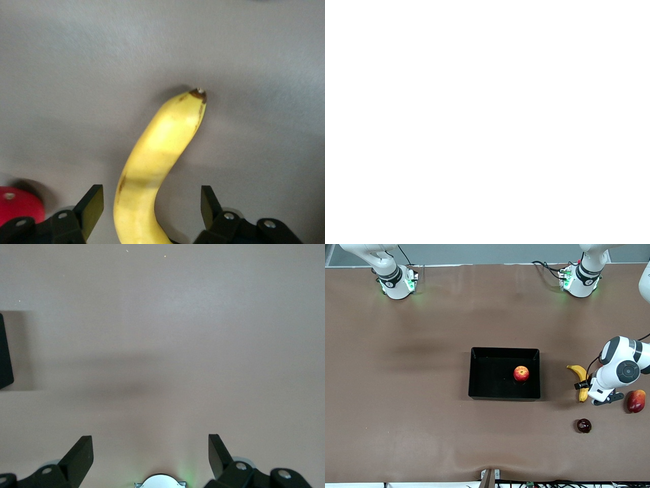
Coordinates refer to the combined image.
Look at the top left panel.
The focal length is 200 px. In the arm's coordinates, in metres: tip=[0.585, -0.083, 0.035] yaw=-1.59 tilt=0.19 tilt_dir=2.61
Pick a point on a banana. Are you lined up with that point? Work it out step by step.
Banana: pixel (163, 148)
Going straight down, the gripper lands at: (152, 194)
Offset right in the image ≈ 0.010 m
Offset up in the image ≈ 0.044 m
Image right, in the arm's axes = (cos(yaw), sin(yaw)) = (cos(-1.59), sin(-1.59)) = (-0.019, -1.000)
Image up, in the arm's axes = (-sin(yaw), cos(yaw)) = (1.000, -0.019)
Move = offset right · image right + offset up · image up = 0.010 · (-0.019, -1.000) + 0.044 · (1.000, -0.019) = (0.044, -0.011) m
Goal = tip + move = (0.585, -0.083) + (0.044, -0.011) = (0.629, -0.094) m
Distance to move = √(0.044² + (-0.011)²) = 0.045 m
Lined up (within 0.02 m)? 0.045 ≥ 0.02, so no
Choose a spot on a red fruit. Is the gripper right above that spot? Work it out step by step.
Red fruit: pixel (16, 203)
Going straight down, the gripper lands at: (152, 194)
Offset right in the image ≈ -0.134 m
Offset up in the image ≈ -0.017 m
Image right, in the arm's axes = (cos(yaw), sin(yaw)) = (cos(-1.59), sin(-1.59)) = (-0.019, -1.000)
Image up, in the arm's axes = (-sin(yaw), cos(yaw)) = (1.000, -0.019)
Move = offset right · image right + offset up · image up = -0.134 · (-0.019, -1.000) + (-0.017) · (1.000, -0.019) = (-0.014, 0.134) m
Goal = tip + move = (0.585, -0.083) + (-0.014, 0.134) = (0.571, 0.051) m
Distance to move = √((-0.014)² + 0.134²) = 0.135 m
Lined up (within 0.02 m)? 0.135 ≥ 0.02, so no
